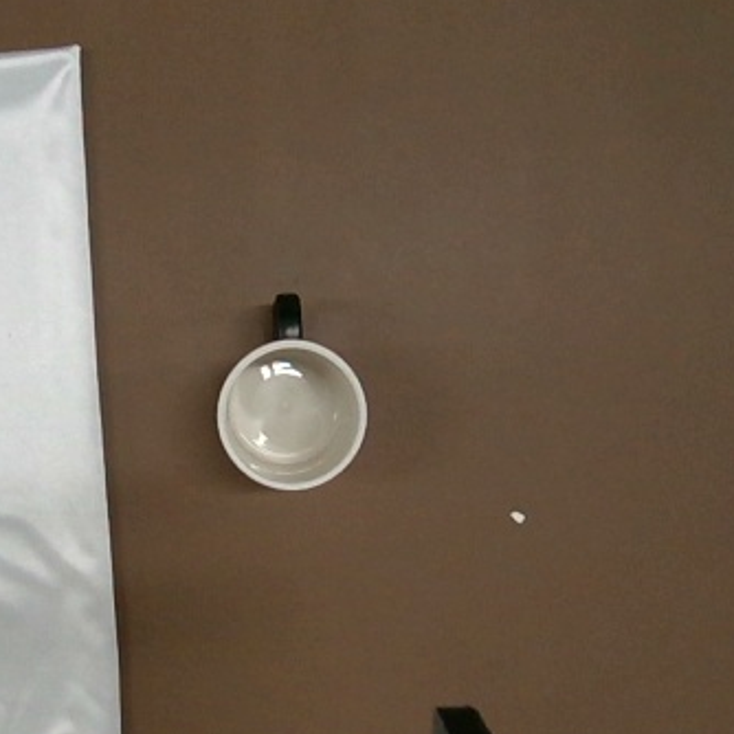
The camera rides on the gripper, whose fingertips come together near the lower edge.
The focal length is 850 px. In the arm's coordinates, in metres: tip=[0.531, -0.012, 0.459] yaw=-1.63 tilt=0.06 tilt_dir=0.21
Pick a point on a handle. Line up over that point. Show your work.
Handle: pixel (288, 306)
Spot straight below the gripper: (232, 466)
Gap right in the image ≈ 0.041 m
Gap up in the image ≈ 0.109 m
Image right, in the arm's axes = (cos(yaw), sin(yaw)) = (cos(-1.63), sin(-1.63)) = (-0.059, -0.998)
Image up, in the arm's axes = (-sin(yaw), cos(yaw)) = (0.998, -0.059)
Move = gap right · image right + gap up · image up = 0.041 · (-0.059, -0.998) + 0.109 · (0.998, -0.059) = (0.106, -0.047) m
Target = tip + move = (0.531, -0.012) + (0.106, -0.047) = (0.637, -0.059) m
Distance to move = √(0.106² + (-0.047)²) = 0.116 m
Lined up already (within 0.02 m)? 0.116 ≥ 0.02, so no
